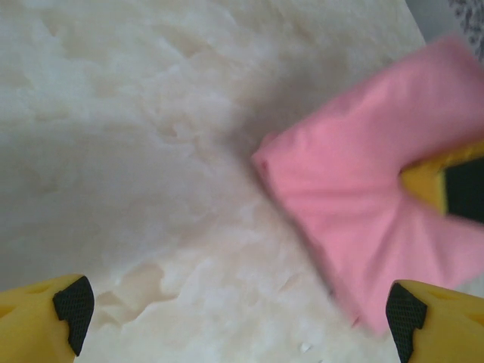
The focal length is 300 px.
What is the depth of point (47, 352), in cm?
7.5
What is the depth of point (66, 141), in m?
0.179
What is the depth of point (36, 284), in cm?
8.4
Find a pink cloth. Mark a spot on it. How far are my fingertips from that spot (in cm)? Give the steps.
Where the fingertips would meet: pixel (239, 292), depth ~ 9.4 cm
Pink cloth: pixel (330, 169), depth ~ 21.7 cm
Ahead = object depth - fingertip depth = 21.7 - 9.4 = 12.3 cm
Right of the fingertips ~ 6.7 cm
Down from the fingertips ~ -4.5 cm
Total distance = sqrt(ahead**2 + right**2 + down**2) = sqrt(12.3**2 + 6.7**2 + (-4.5)**2) = 14.7 cm
